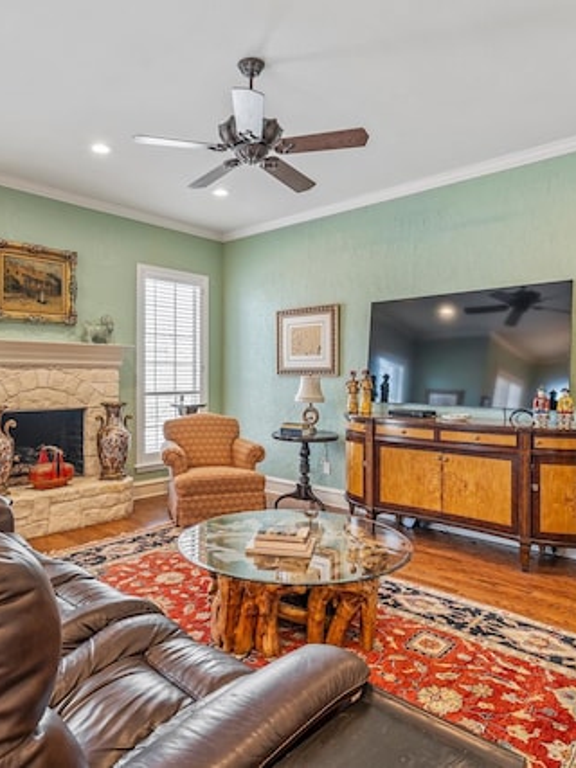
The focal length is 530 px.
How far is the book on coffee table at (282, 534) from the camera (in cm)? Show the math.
Edge pixels: (255, 534), (309, 534)
True size ≈ 25.5 cm
Size in the image = 309 - 255 = 54 px
Depth = focal length · true size / size in the image = 530 · 25.5 / 54 = 250.3 cm
